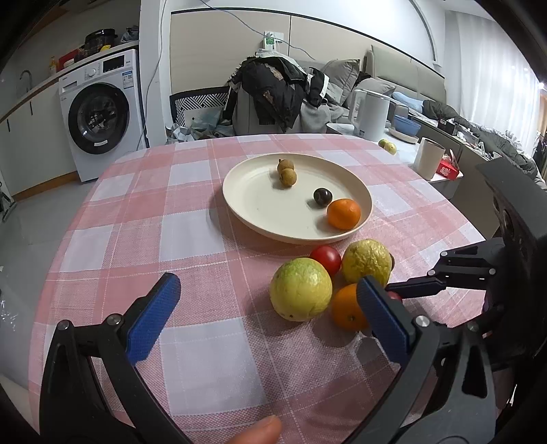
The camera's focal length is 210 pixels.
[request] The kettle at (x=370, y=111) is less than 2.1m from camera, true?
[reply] yes
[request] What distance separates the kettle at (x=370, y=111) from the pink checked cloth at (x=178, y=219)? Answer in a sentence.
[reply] The direct distance between the kettle at (x=370, y=111) and the pink checked cloth at (x=178, y=219) works out to 1.069m.
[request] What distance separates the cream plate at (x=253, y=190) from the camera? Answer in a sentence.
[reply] The cream plate at (x=253, y=190) appears at a camera distance of 0.356m.
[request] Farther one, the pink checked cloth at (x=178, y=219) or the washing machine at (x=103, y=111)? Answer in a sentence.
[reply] Of the pink checked cloth at (x=178, y=219) and the washing machine at (x=103, y=111), the more distant from the viewpoint is the washing machine.
